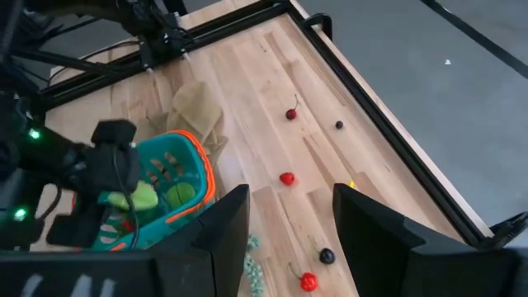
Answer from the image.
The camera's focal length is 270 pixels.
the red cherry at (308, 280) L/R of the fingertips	Right
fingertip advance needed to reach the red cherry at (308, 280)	20.8 cm
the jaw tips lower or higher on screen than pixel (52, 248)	Higher
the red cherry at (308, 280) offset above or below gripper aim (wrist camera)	Down: 26.8 cm
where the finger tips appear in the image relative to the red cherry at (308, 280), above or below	Above
